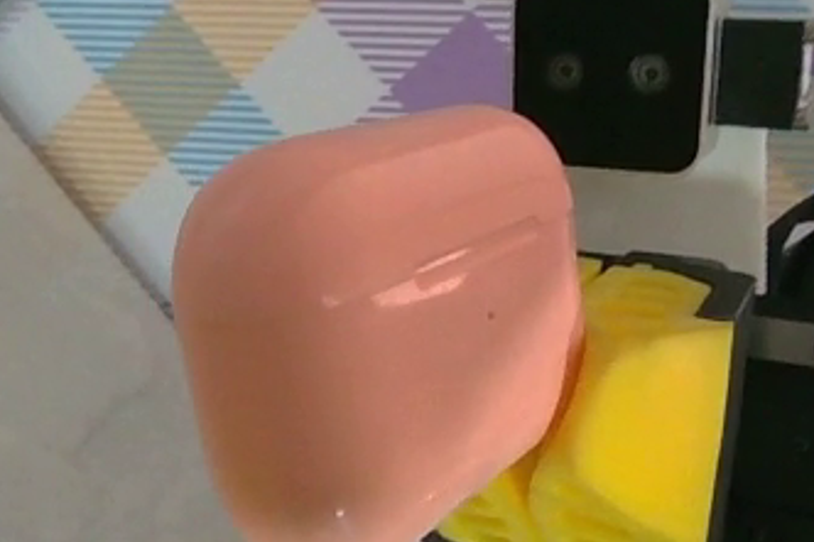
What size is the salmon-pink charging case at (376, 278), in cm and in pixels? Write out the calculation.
Real size ≈ 4.4 cm
Edge pixels: (348, 127), (424, 535)
Size in the image = sqrt((424 - 348)^2 + (535 - 127)^2) = 415 px
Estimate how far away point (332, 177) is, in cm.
9.1
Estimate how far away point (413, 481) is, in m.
0.099
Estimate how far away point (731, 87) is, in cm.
19.9
